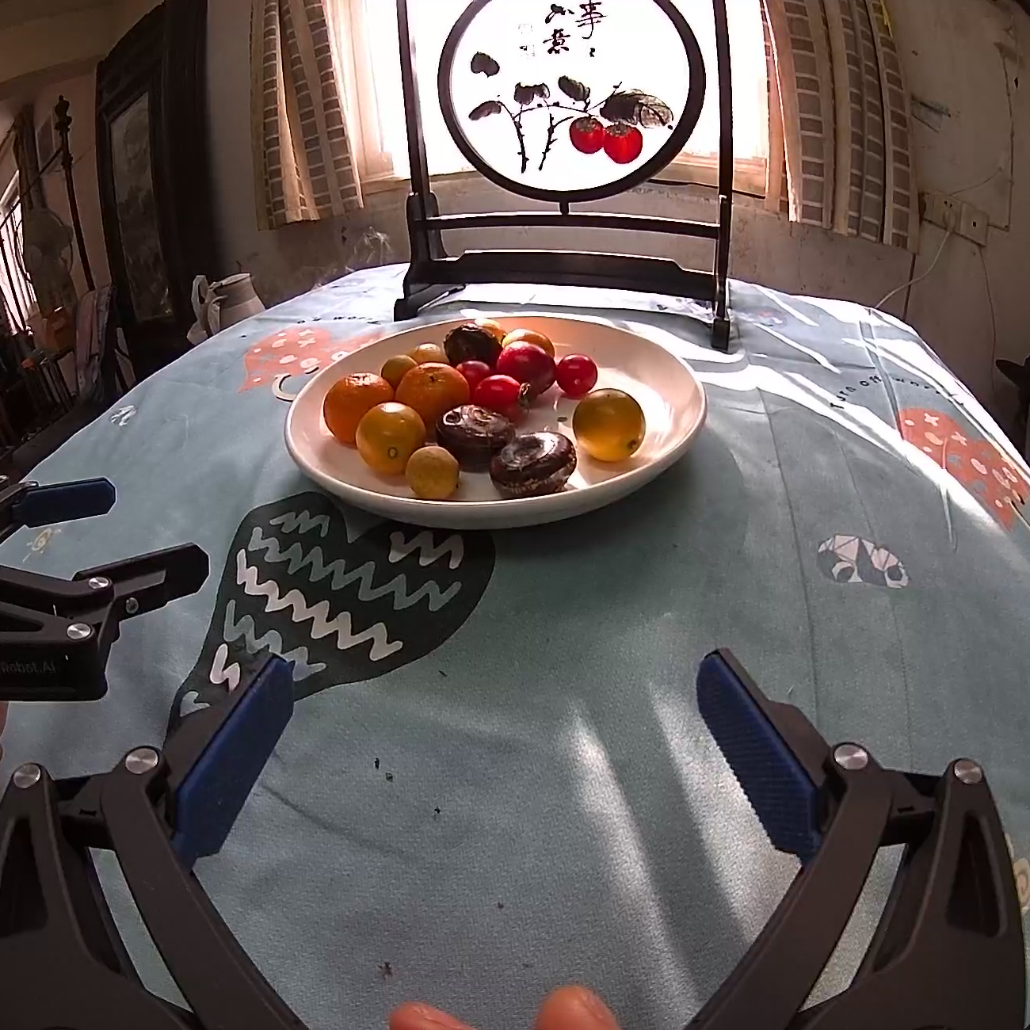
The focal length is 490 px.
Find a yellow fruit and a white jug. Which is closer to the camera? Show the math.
Yellow fruit: at (392, 430), depth: about 24.4 cm
White jug: at (225, 302), depth: about 92.2 cm
Depths: 24.4 < 92.2
Closer: yellow fruit
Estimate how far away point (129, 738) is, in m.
0.15
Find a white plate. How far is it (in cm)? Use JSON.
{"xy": [638, 366], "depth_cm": 33.2}
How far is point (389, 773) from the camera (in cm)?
14.6
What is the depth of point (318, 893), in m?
0.11
